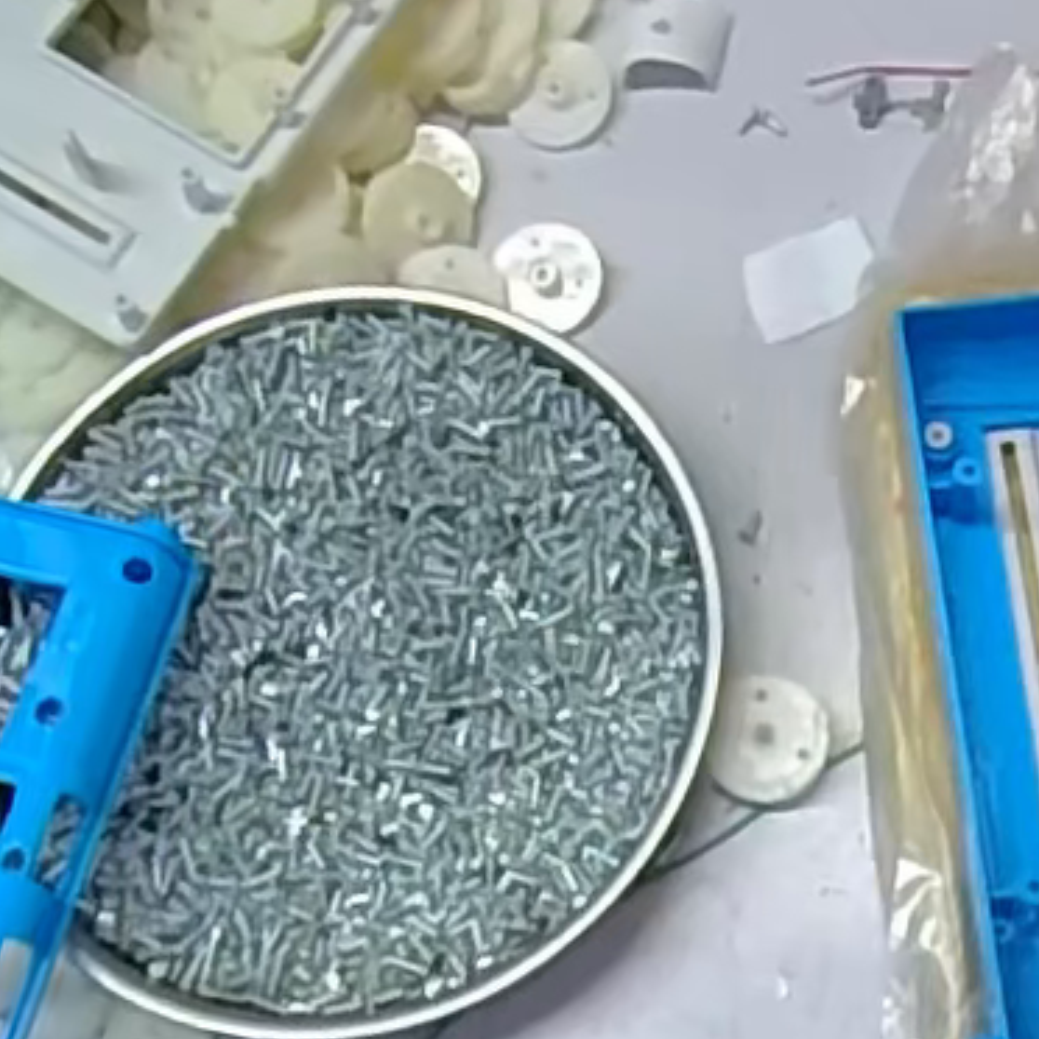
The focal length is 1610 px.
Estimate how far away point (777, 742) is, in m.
0.288
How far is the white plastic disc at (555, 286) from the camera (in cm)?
32.9
